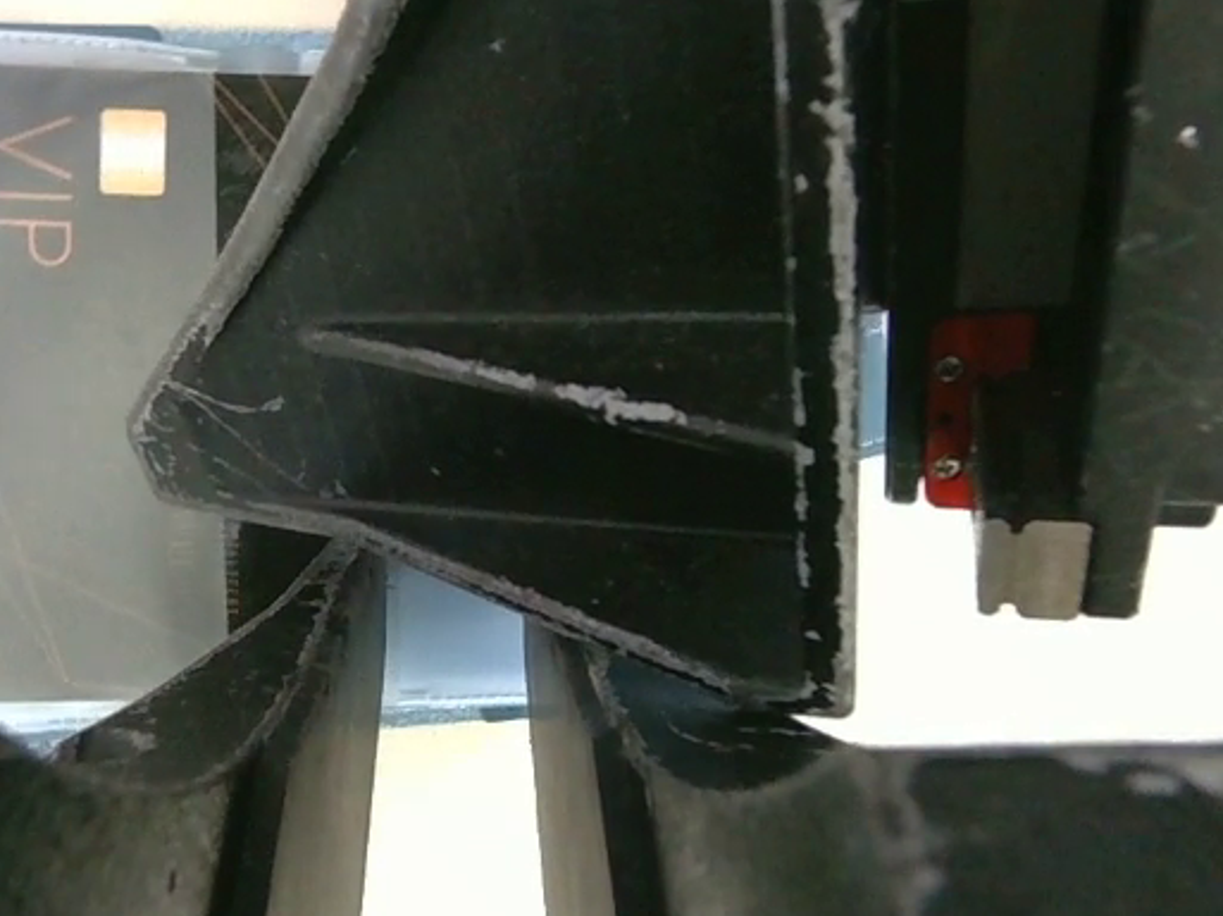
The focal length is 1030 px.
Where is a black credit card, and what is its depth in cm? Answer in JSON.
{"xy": [72, 151], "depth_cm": 14.7}
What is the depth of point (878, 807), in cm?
3.3
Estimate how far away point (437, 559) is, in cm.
9.6
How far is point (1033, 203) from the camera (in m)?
0.063
